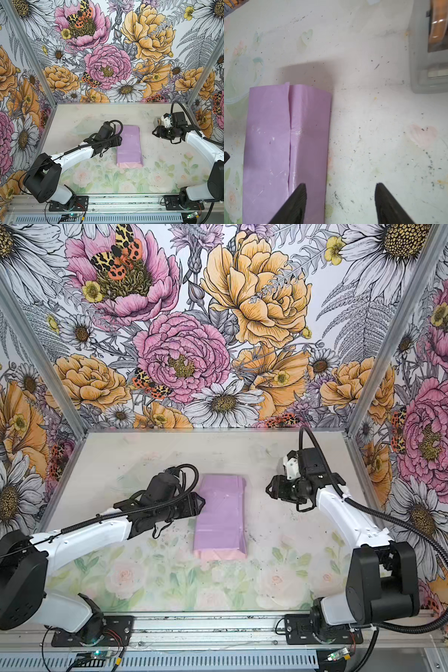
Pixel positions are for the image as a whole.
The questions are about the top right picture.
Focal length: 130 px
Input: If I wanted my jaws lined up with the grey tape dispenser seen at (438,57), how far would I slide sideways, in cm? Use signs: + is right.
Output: 12.0
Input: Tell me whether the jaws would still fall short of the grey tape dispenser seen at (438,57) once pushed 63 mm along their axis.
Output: yes
